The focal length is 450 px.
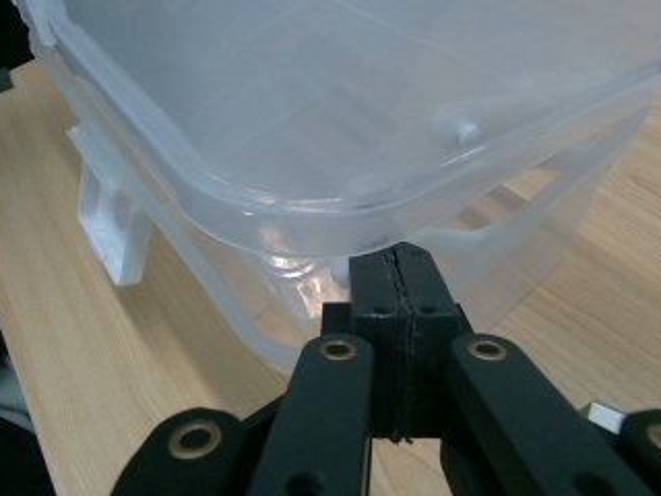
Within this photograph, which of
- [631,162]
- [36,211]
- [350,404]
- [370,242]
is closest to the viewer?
[350,404]

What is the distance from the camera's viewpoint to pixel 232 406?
22.9cm

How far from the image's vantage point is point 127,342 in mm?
262

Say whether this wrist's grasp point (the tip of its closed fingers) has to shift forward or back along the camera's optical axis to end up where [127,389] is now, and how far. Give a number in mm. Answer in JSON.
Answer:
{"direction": "forward", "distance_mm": 133}

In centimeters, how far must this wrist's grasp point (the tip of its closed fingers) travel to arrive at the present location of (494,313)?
13.3

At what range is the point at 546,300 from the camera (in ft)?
0.770

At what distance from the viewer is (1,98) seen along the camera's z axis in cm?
46.1

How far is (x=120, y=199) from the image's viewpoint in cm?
21.0

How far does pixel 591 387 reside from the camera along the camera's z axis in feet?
0.674

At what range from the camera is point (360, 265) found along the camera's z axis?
10.1 centimetres

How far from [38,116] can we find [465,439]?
0.488 metres

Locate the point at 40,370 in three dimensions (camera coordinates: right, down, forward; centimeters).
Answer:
(-16.5, 7.0, 26.1)

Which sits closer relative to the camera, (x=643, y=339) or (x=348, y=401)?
(x=348, y=401)

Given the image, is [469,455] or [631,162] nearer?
[469,455]

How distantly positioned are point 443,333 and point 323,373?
25 millimetres

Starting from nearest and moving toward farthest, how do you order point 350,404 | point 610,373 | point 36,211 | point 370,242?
point 350,404 < point 370,242 < point 610,373 < point 36,211

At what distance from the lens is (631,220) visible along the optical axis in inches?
10.02

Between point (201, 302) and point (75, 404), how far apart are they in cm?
8.3

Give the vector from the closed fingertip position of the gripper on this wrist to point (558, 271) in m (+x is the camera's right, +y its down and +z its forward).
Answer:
(0.113, 0.007, 0.131)

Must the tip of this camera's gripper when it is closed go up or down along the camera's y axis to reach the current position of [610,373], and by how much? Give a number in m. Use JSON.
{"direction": "down", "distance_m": 0.053}

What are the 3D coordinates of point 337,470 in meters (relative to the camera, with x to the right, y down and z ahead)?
(0.001, 0.025, 0.050)

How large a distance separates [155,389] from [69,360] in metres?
0.061

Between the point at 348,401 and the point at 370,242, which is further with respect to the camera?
the point at 370,242

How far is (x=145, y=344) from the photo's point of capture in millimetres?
259

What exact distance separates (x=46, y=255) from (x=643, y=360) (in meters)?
0.367

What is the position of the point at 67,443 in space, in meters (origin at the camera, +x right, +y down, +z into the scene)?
(-0.134, 0.099, 0.232)

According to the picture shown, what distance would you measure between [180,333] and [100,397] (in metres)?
0.051
